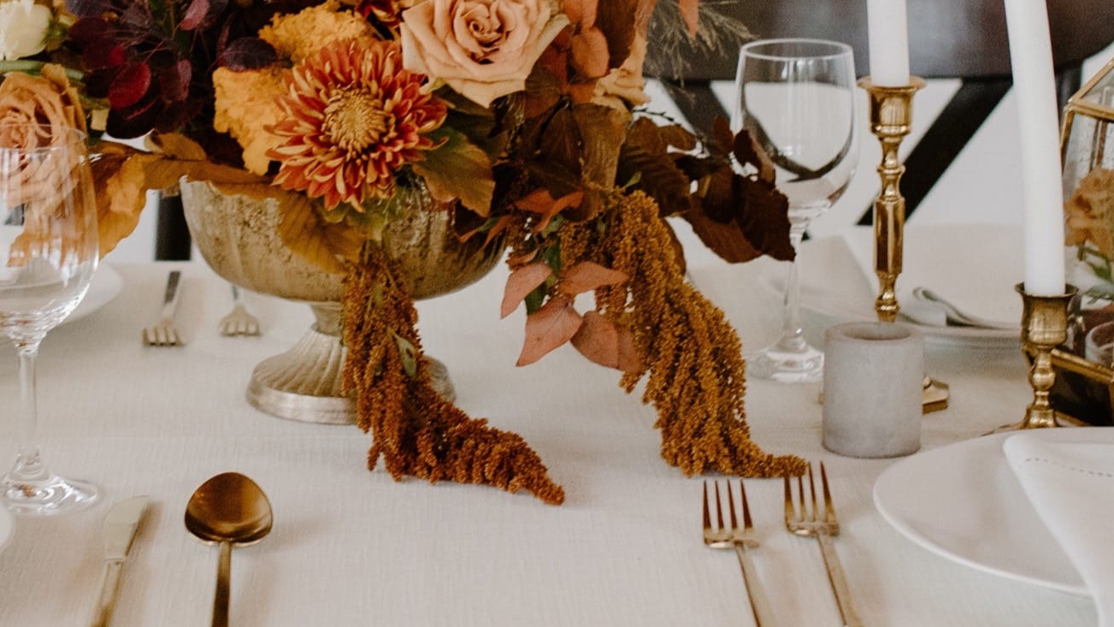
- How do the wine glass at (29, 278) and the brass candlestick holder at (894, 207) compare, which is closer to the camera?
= wine glass
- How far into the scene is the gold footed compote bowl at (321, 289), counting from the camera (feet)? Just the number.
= 4.9
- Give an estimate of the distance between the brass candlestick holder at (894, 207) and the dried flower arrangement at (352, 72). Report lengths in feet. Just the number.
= 1.3
